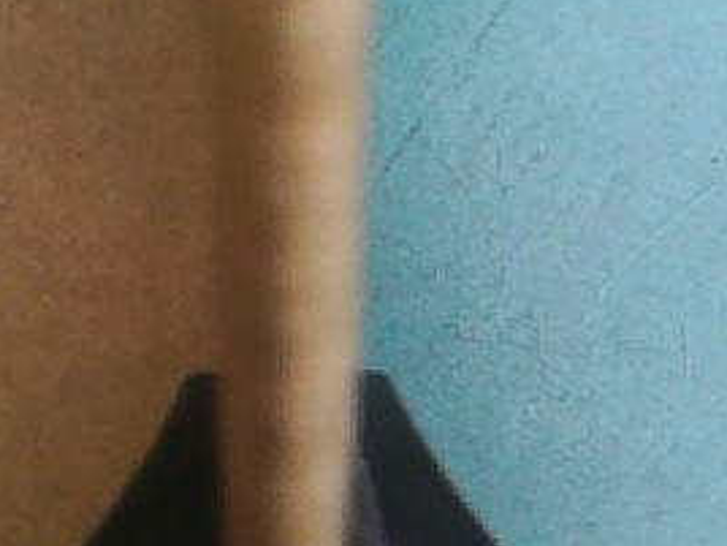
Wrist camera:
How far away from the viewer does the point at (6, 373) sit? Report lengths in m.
About 0.171 m from the camera.
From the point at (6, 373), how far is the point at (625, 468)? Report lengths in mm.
roughly 256 mm
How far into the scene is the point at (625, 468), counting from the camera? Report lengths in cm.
I'd estimate 39.4 cm.
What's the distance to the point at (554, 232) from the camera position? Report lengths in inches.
The camera is 16.0 in from the point at (554, 232).
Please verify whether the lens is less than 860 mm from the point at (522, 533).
Yep.
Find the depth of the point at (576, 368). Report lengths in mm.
About 399 mm from the camera.
